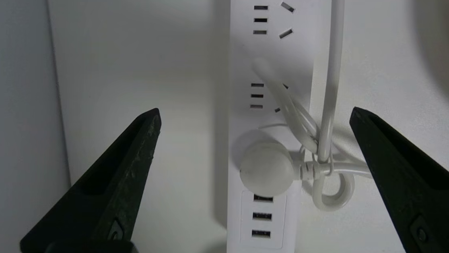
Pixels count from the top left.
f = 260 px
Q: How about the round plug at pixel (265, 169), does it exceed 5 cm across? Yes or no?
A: no
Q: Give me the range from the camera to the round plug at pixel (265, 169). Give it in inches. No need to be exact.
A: approx. 6 in
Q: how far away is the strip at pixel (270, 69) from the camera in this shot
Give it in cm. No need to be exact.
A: approx. 15 cm
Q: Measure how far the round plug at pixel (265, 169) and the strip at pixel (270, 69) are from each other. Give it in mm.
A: approx. 59 mm
